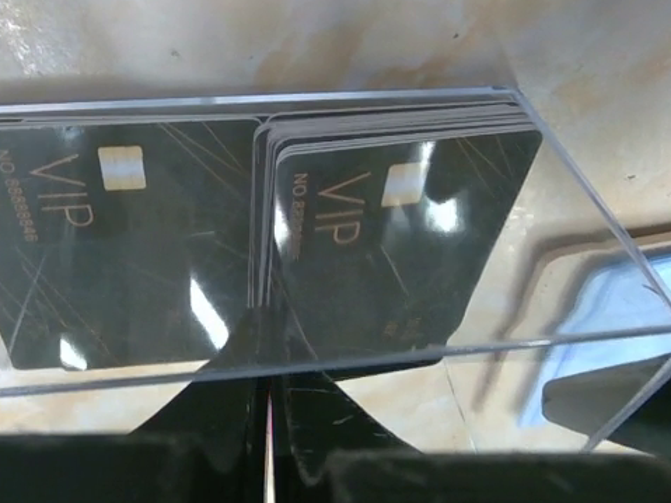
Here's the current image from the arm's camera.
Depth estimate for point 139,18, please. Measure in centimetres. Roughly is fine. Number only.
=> 10
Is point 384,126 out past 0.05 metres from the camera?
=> yep
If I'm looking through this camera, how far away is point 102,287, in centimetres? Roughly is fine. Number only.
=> 14
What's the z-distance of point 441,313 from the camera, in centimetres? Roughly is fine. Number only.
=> 15
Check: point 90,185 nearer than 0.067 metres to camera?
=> nope
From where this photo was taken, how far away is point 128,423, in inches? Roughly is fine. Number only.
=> 8
